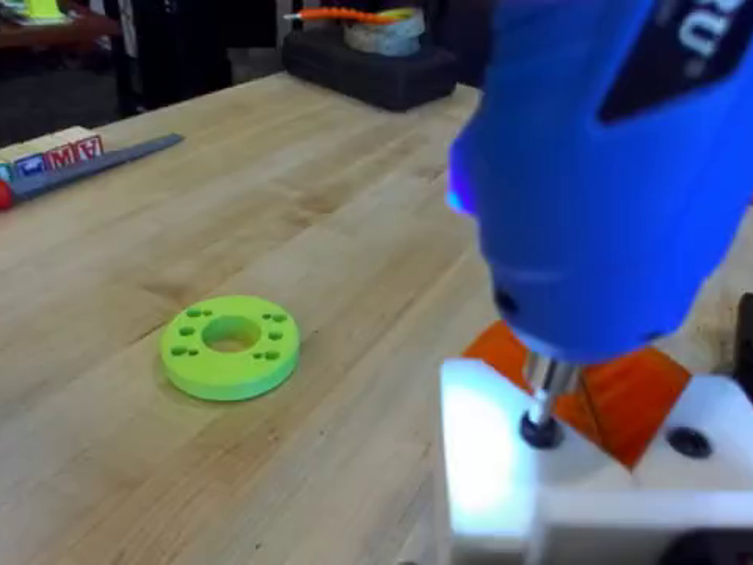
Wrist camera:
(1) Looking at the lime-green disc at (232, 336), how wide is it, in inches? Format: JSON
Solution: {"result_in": 3.4}
